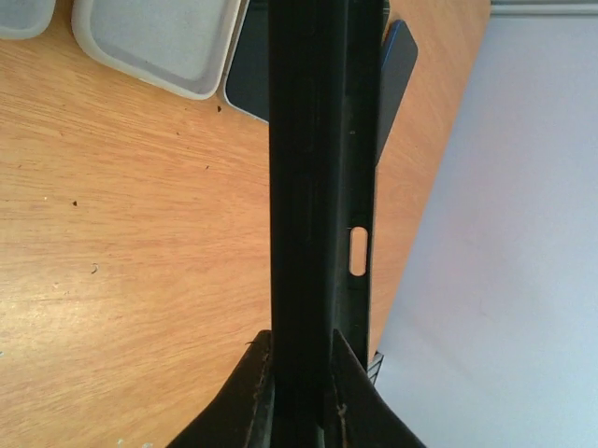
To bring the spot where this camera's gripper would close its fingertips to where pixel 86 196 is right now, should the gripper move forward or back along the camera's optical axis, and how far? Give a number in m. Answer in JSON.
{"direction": "forward", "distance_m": 0.081}

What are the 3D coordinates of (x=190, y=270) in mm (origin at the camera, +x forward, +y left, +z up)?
(249, 72, -33)

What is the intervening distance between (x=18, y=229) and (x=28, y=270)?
0.021m

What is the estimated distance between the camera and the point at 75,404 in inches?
8.18

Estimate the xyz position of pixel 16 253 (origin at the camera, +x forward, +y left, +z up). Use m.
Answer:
(0.160, 0.124, -0.014)

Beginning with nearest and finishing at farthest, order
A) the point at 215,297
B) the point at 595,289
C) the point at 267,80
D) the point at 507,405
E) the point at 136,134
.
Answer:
1. the point at 136,134
2. the point at 267,80
3. the point at 215,297
4. the point at 595,289
5. the point at 507,405

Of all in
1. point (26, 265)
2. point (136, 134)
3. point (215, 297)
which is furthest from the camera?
point (215, 297)

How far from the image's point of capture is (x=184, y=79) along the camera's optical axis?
0.643 ft

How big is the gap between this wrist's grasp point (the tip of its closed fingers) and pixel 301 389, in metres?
0.028

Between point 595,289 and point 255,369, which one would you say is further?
point 595,289

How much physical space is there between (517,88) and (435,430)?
0.672 m

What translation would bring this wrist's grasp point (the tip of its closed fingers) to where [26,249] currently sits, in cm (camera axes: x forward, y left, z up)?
(6.7, 12.2, 2.1)

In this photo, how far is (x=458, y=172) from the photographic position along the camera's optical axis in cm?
69.7

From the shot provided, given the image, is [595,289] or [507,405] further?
[507,405]

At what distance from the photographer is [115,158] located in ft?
0.599

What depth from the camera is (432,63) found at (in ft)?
1.621

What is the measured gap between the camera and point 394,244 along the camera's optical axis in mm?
604

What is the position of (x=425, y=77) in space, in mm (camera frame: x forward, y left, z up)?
(488, -174, 193)

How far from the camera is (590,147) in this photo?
59.5 centimetres

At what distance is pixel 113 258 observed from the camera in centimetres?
19.9

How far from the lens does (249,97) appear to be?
9.25 inches

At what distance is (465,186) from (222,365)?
57.1 cm

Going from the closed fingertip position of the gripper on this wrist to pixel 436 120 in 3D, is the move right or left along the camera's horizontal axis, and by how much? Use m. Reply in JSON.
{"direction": "right", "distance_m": 0.227}

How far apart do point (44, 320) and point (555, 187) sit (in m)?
0.726

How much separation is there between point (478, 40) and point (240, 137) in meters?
0.590

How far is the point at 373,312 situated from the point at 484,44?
1.767 ft
